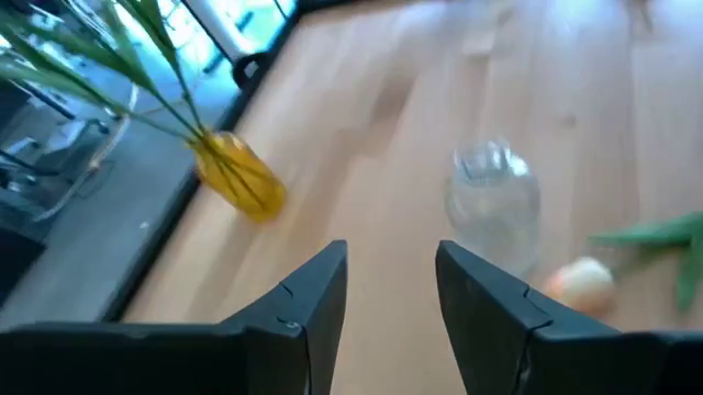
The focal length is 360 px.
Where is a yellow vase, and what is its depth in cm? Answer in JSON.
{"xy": [233, 170], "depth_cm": 38.9}
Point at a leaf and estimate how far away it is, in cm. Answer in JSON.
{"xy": [672, 232], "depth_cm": 27.6}
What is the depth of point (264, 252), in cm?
43.2
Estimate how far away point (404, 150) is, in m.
0.440
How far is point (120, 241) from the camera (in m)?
2.050
